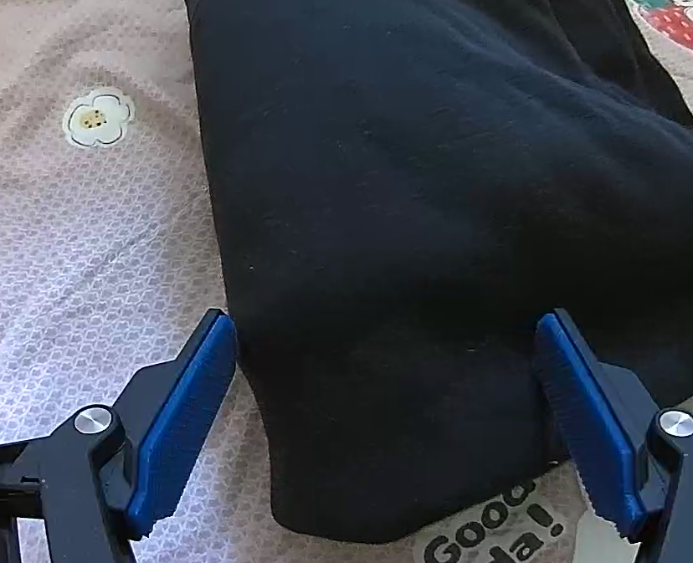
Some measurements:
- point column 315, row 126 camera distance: 13 cm.
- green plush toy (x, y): Not in frame.
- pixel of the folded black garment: column 433, row 176
